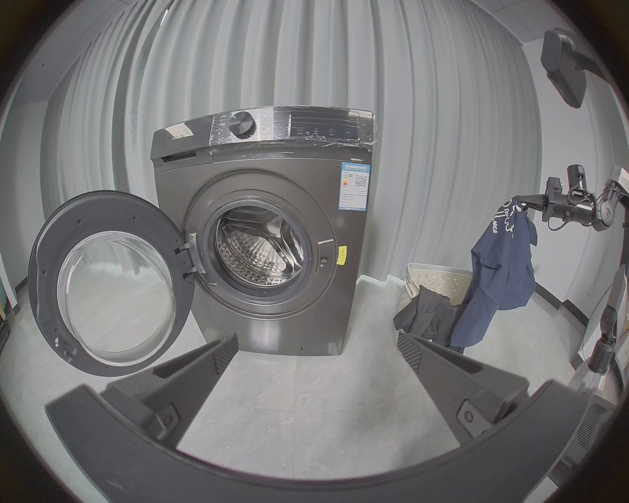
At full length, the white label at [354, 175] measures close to 4.4 inches.
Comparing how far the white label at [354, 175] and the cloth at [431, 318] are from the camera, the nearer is the white label.
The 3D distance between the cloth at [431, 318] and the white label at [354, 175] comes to 20.1 inches.
